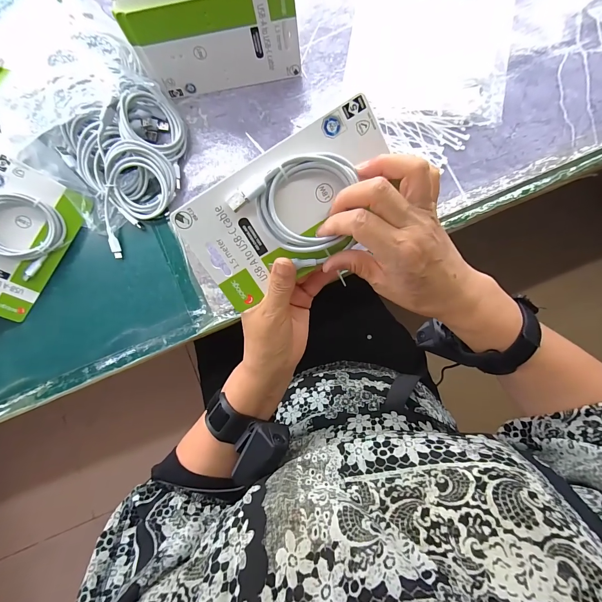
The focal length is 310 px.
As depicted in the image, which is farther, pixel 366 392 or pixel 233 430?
pixel 366 392

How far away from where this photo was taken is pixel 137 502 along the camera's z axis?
0.300 meters

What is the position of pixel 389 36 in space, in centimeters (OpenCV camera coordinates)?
(11.3, -33.9, 40.0)

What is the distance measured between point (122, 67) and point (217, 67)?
0.114 meters

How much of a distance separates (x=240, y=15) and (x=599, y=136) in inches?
17.10

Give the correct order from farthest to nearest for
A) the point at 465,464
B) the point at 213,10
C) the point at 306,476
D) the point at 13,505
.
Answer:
the point at 13,505, the point at 213,10, the point at 306,476, the point at 465,464

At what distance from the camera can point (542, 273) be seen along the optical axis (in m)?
1.478

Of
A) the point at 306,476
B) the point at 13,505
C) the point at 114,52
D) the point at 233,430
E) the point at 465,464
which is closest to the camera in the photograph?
the point at 465,464

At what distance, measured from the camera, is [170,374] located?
6.191ft

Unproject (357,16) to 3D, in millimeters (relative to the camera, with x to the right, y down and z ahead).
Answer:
(74, -373, 409)

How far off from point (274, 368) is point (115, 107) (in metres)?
0.359

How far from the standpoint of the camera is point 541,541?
0.561 feet

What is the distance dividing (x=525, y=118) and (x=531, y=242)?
1.392 meters

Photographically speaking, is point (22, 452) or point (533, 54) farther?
point (22, 452)

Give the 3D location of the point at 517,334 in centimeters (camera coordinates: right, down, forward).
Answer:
(17.7, 2.7, 25.5)

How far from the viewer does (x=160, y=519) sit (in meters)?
0.284

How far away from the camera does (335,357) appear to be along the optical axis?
1.581 ft

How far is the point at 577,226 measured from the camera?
1.284 meters

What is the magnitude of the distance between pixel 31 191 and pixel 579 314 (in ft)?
6.056

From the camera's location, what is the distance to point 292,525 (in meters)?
0.201

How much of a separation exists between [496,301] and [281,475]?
0.739 feet

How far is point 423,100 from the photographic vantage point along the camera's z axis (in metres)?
0.384
